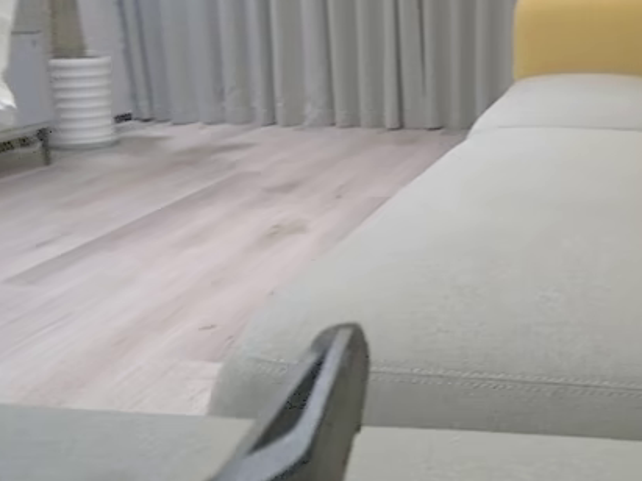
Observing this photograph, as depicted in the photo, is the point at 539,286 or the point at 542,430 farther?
the point at 539,286

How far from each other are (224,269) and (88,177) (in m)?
1.238

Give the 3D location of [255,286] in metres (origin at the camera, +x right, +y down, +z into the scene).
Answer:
(-0.138, 0.104, 1.787)

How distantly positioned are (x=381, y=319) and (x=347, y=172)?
2.240m

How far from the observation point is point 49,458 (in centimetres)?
43.0

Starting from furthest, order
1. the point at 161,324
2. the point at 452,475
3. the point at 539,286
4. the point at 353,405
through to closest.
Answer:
the point at 161,324 → the point at 539,286 → the point at 452,475 → the point at 353,405

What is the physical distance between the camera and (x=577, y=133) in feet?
4.511

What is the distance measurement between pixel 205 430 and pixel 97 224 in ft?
6.544

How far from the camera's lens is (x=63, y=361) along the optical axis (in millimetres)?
1487

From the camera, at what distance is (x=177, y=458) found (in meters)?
0.416

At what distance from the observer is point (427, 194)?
1.004 m

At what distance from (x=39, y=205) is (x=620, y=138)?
6.186ft

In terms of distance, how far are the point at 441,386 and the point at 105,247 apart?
5.572 feet

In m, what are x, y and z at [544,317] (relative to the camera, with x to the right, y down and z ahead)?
(0.177, 0.062, 0.598)

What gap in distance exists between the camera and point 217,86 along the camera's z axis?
4.080 metres

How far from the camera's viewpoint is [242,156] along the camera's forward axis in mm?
3221

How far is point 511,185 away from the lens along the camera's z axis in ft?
3.259

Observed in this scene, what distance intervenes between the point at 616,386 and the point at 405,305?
195 mm

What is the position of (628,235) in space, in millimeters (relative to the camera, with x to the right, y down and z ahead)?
(314, -7, 754)

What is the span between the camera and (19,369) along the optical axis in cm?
146.6

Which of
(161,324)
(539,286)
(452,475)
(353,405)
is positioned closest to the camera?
(353,405)

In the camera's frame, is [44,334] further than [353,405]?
Yes

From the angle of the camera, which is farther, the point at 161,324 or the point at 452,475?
the point at 161,324
